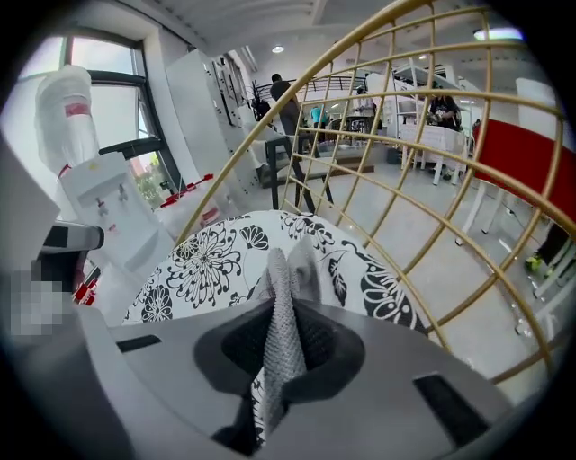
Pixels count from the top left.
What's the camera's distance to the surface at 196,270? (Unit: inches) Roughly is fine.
Around 8 in.
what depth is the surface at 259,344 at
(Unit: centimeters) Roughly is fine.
Around 8 cm.
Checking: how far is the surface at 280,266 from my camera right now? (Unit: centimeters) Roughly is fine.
Around 11 cm.
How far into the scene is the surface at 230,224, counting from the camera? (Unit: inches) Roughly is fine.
Around 9 in.
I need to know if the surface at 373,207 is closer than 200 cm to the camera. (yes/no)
Yes.
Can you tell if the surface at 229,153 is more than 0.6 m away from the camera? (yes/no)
Yes.
